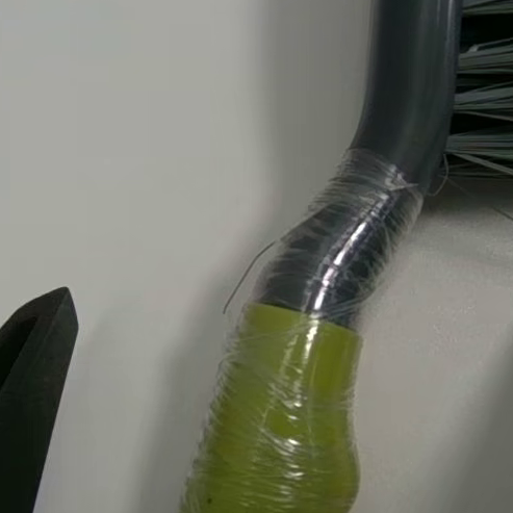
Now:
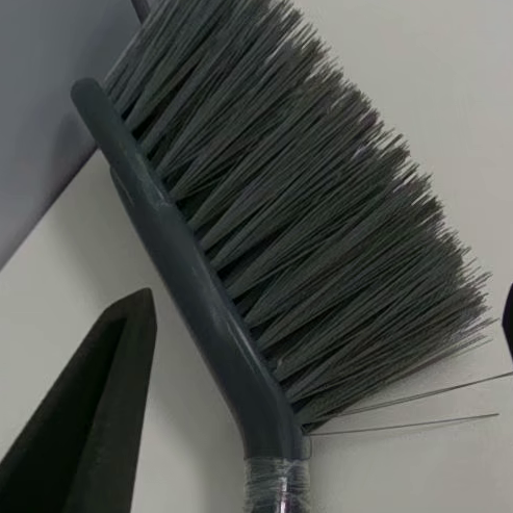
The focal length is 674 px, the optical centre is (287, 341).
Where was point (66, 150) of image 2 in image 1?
out of view
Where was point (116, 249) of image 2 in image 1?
out of view
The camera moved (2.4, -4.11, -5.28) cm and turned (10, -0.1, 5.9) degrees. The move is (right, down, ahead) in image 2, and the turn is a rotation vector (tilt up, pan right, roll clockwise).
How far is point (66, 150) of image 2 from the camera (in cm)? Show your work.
In image 1: out of view, so can't triangulate
Depth: about 23.4 cm
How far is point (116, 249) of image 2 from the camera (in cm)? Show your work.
In image 1: out of view, so can't triangulate
Depth: about 23.0 cm
